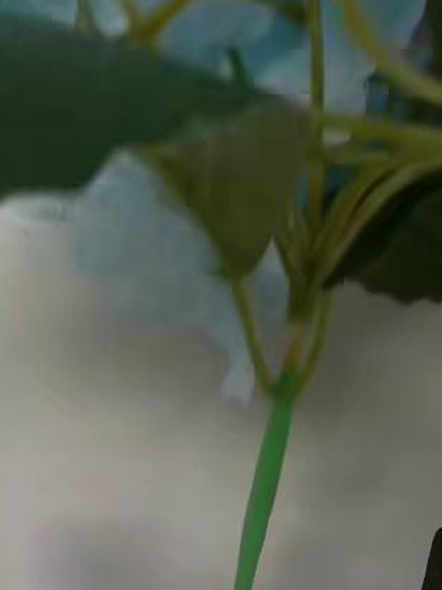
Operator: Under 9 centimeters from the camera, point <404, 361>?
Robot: No.
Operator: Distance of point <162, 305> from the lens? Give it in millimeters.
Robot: ~140 millimeters.
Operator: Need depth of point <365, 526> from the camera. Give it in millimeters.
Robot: ~140 millimeters.
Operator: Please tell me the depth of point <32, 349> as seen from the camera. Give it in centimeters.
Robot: ~14.3 centimeters.
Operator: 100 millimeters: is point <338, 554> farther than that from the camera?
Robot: Yes.
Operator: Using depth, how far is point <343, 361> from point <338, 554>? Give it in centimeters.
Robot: ~4.8 centimeters.
